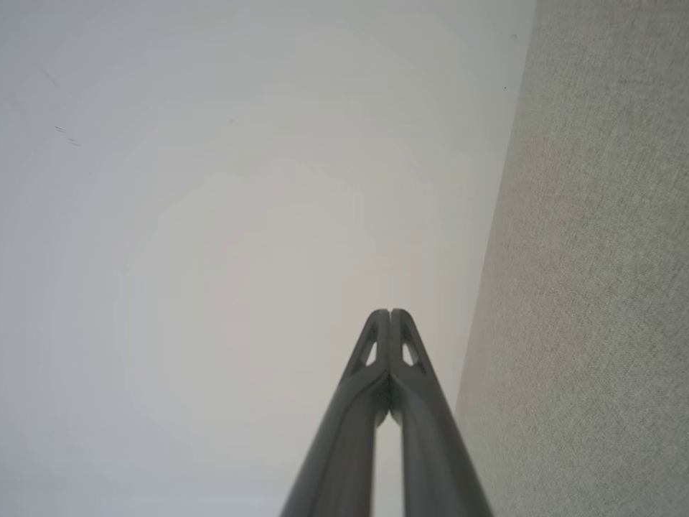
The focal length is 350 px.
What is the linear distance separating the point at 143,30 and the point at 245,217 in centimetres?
29.8

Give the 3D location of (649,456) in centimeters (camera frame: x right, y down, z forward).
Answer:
(13.9, 9.1, 14.4)

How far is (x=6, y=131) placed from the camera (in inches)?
23.96

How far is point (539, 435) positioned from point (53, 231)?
817 mm

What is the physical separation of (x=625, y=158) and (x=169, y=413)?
1037 mm

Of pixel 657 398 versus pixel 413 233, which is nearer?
pixel 657 398

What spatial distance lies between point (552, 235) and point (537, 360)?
9.3 centimetres

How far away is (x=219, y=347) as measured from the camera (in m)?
0.801

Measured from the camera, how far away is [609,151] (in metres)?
0.173

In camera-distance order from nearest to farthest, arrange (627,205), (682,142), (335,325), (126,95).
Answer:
(682,142) → (627,205) → (126,95) → (335,325)

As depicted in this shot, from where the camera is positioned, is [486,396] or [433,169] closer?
[486,396]

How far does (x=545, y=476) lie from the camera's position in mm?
235

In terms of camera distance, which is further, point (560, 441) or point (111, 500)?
point (111, 500)

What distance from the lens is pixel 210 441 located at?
0.965m

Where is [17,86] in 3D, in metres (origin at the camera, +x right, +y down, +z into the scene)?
(-0.497, -0.262, 0.574)

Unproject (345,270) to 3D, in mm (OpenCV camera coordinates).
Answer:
(3, 24, 686)

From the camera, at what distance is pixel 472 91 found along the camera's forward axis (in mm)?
511

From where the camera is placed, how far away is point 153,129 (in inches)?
22.96

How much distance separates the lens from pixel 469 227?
624 millimetres

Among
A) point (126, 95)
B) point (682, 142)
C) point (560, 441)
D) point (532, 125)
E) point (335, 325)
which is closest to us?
point (682, 142)

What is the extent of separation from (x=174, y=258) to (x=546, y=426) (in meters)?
0.658

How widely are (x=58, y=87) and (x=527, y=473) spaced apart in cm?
77.4

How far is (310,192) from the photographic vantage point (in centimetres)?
61.4
